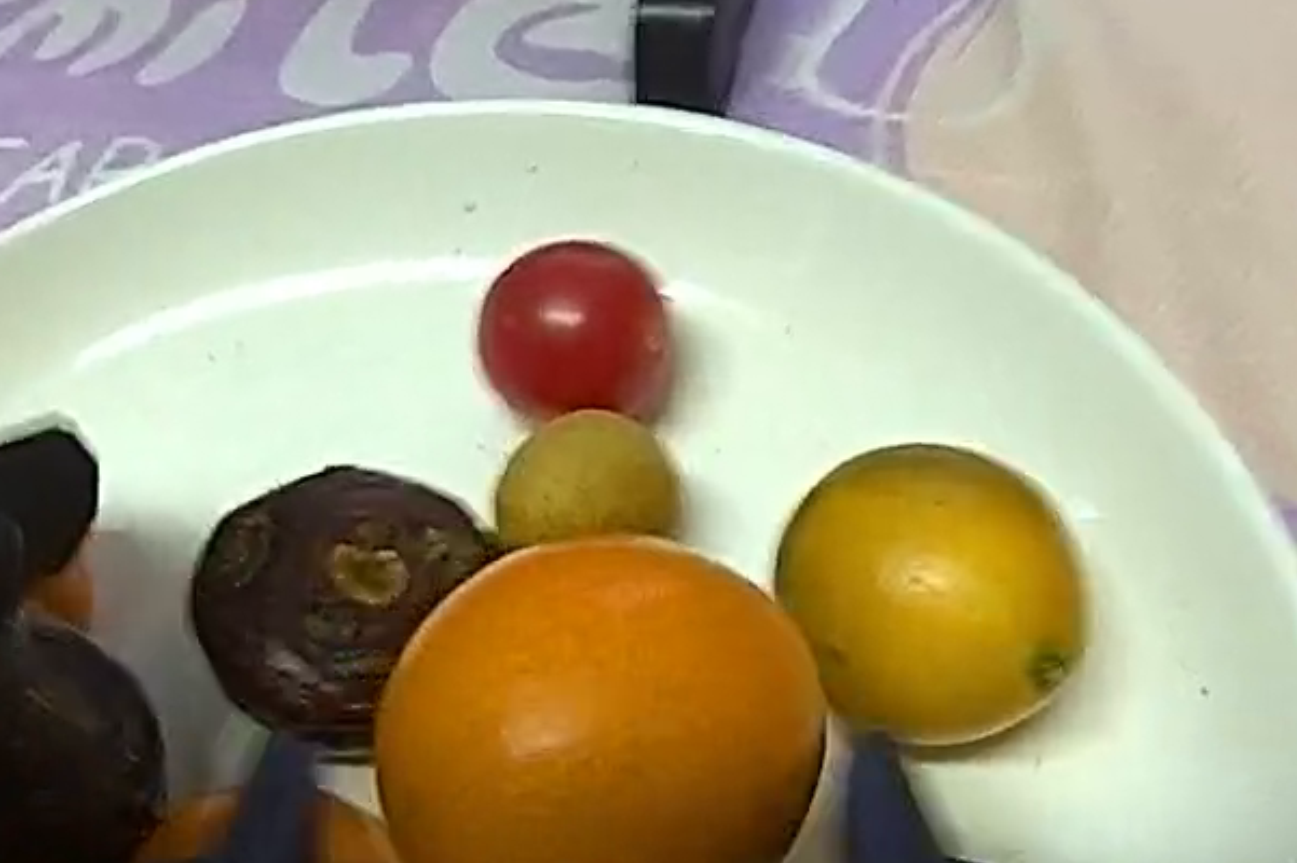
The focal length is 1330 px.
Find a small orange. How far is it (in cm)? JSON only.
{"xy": [605, 723], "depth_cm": 10.6}
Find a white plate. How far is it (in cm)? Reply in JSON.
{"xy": [247, 313], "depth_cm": 23.2}
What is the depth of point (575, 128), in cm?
22.6
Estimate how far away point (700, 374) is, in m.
0.213
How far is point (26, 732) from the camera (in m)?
0.137
